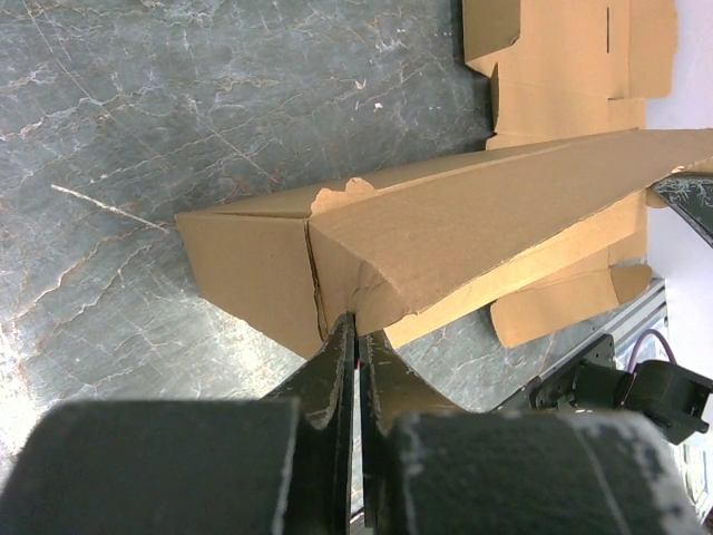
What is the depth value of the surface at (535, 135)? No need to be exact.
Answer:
52 centimetres.
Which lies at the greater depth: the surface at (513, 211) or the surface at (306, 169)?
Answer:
The surface at (306, 169).
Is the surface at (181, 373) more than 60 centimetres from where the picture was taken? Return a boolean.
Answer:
False
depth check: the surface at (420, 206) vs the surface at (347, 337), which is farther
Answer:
The surface at (420, 206).
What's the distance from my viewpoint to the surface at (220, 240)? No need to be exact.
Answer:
23 centimetres.
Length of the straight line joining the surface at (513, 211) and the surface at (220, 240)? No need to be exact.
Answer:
15 centimetres.
